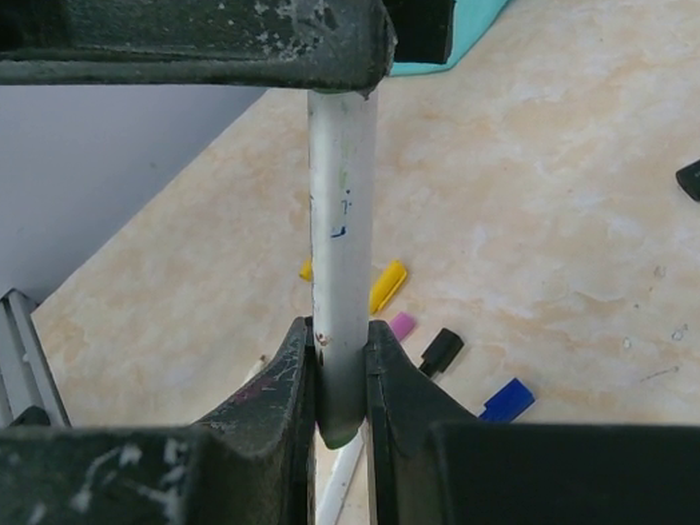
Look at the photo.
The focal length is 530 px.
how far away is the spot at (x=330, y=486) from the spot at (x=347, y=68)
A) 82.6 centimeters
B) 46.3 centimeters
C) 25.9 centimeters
C) 25.9 centimeters
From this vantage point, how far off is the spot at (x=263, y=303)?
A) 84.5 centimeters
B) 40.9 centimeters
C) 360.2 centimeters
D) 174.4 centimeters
B) 40.9 centimeters
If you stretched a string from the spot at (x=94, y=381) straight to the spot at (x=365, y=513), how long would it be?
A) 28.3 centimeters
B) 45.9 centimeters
A) 28.3 centimeters
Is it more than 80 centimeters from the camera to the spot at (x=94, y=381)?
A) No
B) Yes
A) No
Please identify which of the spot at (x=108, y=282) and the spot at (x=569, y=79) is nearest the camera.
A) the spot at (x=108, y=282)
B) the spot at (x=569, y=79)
B) the spot at (x=569, y=79)
